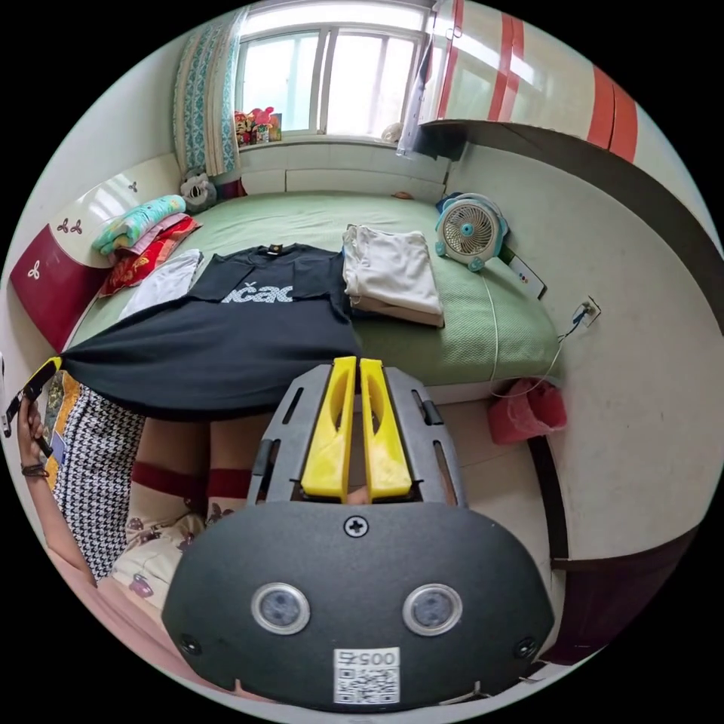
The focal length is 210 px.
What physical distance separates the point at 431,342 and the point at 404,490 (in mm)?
476

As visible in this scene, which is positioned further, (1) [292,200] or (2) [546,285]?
(1) [292,200]

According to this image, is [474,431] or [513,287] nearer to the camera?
[513,287]

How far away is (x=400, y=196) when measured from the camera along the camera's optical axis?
1.296 m

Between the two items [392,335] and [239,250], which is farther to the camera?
[239,250]

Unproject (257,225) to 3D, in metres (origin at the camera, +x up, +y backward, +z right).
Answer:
(0.698, -0.820, -0.525)

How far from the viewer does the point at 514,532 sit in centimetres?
60.1

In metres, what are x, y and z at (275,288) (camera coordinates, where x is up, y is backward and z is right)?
(0.227, -0.550, -0.255)

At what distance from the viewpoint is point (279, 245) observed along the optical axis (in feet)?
2.128

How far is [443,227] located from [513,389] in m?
0.684

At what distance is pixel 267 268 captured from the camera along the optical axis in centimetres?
60.1

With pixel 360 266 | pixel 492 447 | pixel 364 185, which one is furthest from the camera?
pixel 364 185

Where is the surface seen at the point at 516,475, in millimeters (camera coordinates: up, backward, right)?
(-501, -752, 706)

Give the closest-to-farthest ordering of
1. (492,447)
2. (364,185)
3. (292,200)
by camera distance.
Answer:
1. (492,447)
2. (292,200)
3. (364,185)

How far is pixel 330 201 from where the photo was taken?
1.094 meters

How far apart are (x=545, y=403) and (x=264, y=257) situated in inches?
47.74

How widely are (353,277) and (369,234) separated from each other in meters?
0.198

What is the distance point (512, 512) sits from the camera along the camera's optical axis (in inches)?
25.79

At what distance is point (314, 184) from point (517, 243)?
57.11 inches

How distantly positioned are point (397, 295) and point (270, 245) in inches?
21.26

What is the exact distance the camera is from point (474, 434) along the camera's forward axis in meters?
0.855

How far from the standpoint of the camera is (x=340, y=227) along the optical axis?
2.723ft

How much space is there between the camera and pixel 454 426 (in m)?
0.871
